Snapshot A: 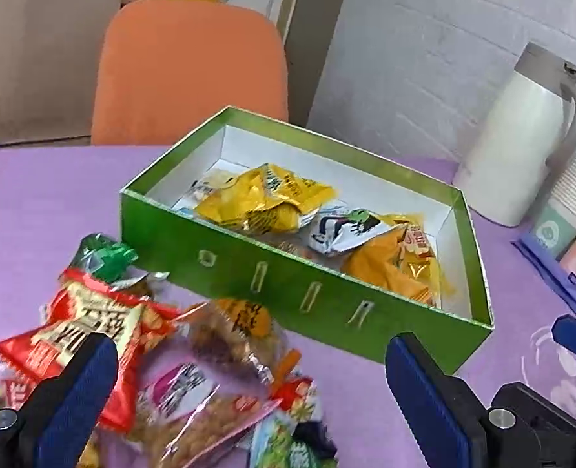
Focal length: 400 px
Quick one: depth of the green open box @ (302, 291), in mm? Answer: About 261 mm
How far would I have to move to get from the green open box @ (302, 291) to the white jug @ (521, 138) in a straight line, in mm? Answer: About 397 mm
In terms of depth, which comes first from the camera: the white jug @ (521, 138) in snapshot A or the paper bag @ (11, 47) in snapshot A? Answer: The white jug
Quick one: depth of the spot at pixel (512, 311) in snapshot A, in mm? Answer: About 375 mm
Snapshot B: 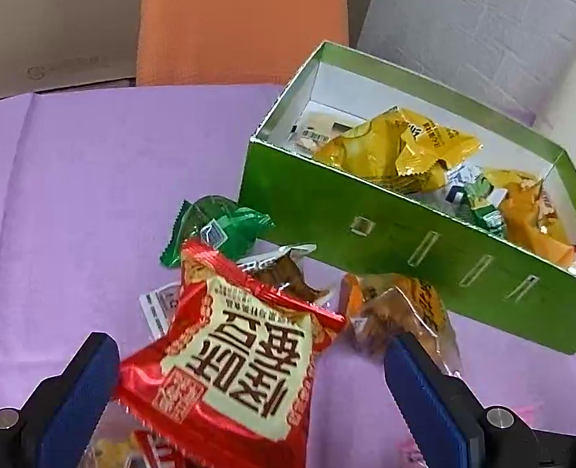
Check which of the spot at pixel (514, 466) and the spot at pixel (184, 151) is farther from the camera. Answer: The spot at pixel (184, 151)
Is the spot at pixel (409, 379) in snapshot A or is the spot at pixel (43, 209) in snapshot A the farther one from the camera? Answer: The spot at pixel (43, 209) in snapshot A
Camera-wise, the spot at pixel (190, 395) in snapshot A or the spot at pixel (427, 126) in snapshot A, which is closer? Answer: The spot at pixel (190, 395) in snapshot A
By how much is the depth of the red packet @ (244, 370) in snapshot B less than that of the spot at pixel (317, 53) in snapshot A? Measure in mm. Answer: 924 mm
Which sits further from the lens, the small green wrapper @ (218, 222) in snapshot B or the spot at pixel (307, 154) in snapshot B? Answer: The spot at pixel (307, 154) in snapshot B
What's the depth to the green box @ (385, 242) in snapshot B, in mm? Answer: About 221 mm
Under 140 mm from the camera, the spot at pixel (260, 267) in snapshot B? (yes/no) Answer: No
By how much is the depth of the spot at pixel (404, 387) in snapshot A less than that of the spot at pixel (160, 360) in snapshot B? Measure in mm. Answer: 36 mm
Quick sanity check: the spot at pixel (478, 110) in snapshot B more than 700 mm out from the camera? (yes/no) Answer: No
